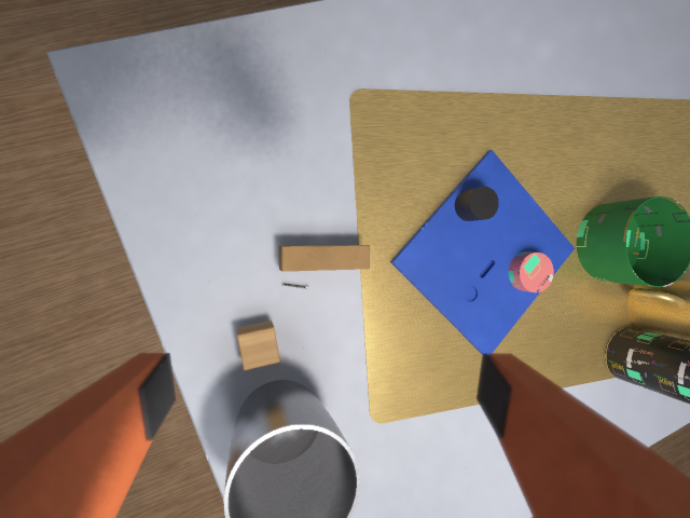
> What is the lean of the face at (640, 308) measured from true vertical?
1°
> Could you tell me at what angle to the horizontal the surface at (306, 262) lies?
0°
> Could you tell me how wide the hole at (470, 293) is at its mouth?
17 millimeters
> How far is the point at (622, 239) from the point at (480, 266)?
149 millimeters
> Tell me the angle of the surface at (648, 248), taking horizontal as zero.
88°
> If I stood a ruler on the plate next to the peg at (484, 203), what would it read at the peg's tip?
29 millimeters
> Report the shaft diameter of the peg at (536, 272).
44 millimeters
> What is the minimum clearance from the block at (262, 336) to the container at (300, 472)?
23 millimeters
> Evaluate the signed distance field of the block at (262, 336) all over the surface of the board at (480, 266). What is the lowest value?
135 millimeters
